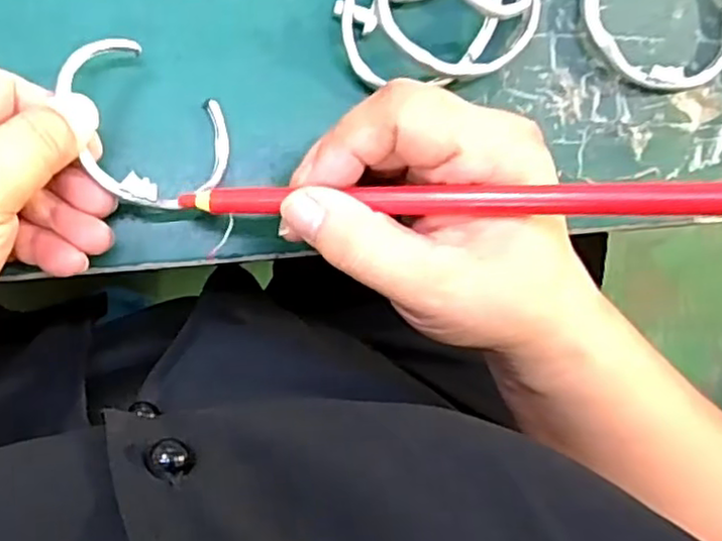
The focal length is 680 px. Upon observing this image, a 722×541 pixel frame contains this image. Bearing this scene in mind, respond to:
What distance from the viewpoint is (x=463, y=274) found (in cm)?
22.2

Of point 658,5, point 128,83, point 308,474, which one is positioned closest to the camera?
point 308,474

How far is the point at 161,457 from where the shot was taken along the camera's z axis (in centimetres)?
16.5

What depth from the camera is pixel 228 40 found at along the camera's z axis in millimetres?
271

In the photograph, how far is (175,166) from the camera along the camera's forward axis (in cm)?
26.1

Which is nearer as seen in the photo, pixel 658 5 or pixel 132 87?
pixel 132 87

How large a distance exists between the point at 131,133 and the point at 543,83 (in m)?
0.169

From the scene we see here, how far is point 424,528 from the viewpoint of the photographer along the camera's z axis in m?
0.164

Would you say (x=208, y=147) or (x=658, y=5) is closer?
(x=208, y=147)

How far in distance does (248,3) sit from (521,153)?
12.6 centimetres

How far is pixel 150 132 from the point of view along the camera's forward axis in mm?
259

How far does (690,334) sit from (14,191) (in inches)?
46.30

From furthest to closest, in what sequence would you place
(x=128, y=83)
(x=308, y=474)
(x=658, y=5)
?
(x=658, y=5) > (x=128, y=83) > (x=308, y=474)

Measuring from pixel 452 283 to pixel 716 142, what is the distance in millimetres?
167

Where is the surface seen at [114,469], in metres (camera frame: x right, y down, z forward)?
(-0.062, 0.050, 0.160)

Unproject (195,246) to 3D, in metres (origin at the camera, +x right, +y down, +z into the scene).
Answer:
(-0.067, -0.009, 0.263)

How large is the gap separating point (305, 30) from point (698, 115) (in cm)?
16.8

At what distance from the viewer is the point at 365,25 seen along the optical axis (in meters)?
0.278

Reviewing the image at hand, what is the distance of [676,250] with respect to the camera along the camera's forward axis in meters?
1.169

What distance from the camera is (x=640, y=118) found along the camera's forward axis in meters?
0.316

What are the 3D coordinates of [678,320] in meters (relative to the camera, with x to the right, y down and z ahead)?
(0.475, 0.085, 1.186)

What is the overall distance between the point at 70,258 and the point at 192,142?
69mm
